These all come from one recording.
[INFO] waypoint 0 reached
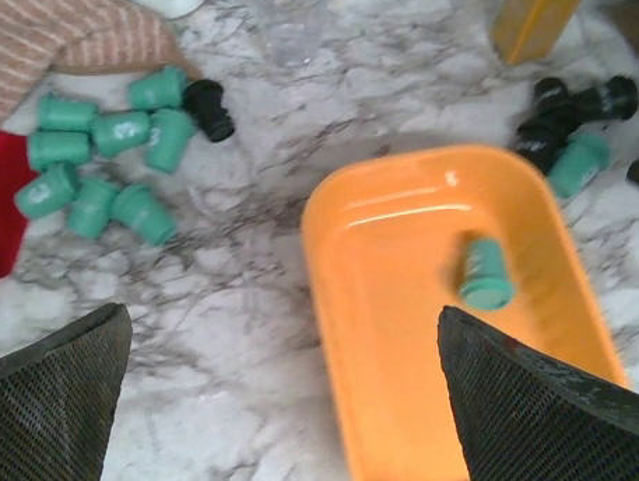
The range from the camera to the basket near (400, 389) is 37 cm.
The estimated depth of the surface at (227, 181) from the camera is 43 cm.
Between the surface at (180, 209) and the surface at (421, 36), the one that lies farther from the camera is the surface at (421, 36).
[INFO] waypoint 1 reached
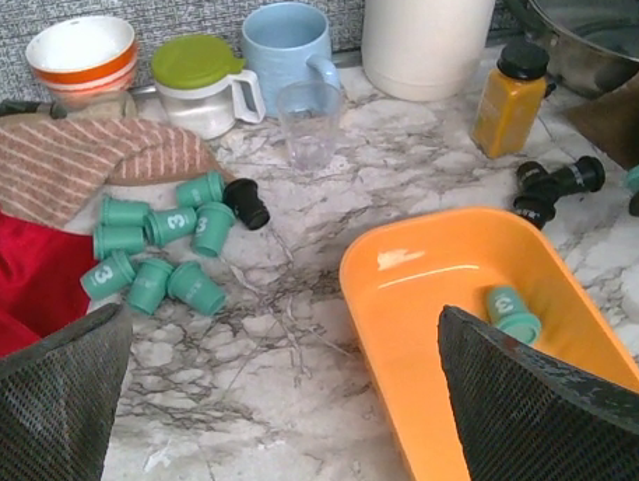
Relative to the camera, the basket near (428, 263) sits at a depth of 47 cm.
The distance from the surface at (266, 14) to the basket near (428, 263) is 32 cm.
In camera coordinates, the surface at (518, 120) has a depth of 54 cm.
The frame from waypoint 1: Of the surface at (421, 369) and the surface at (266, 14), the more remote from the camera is the surface at (266, 14).
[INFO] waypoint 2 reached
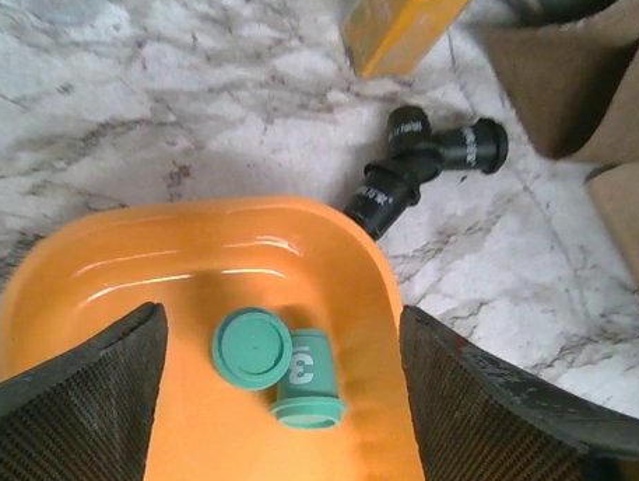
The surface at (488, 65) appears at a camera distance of 40 cm.
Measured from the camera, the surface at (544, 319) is 35 cm away.
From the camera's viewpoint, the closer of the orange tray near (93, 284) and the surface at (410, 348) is the surface at (410, 348).
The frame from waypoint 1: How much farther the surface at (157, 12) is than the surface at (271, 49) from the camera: 10 cm.
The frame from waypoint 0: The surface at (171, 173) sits 43 cm from the camera.
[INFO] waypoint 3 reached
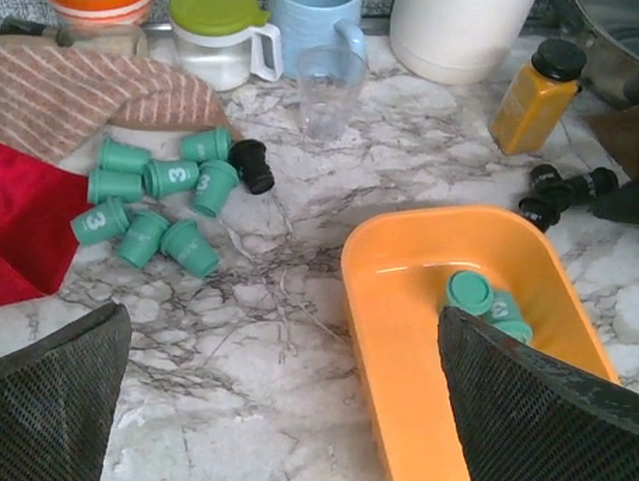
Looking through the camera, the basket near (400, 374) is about 41 cm away.
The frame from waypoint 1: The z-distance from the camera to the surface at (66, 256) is 49 cm.
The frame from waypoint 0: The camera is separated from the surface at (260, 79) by 47 cm.
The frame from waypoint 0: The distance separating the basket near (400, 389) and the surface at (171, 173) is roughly 24 cm.
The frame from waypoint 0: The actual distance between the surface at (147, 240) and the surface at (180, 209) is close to 4 cm.
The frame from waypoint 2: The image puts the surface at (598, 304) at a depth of 37 cm.
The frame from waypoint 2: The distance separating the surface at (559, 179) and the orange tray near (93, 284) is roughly 32 cm.
